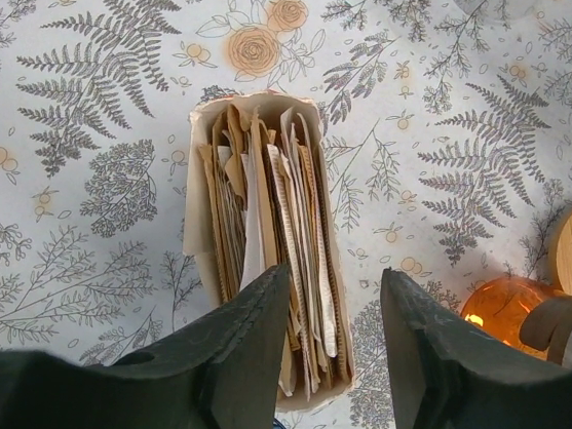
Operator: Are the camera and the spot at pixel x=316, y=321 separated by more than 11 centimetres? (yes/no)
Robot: Yes
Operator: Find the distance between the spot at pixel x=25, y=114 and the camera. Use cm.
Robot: 34.0 centimetres
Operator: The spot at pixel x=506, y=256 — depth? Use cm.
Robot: 32.6 centimetres
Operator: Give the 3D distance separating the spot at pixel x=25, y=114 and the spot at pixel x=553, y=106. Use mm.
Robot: 404 millimetres
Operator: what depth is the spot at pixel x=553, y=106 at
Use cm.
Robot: 33.9 centimetres
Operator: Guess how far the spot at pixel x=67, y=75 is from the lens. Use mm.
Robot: 343 millimetres
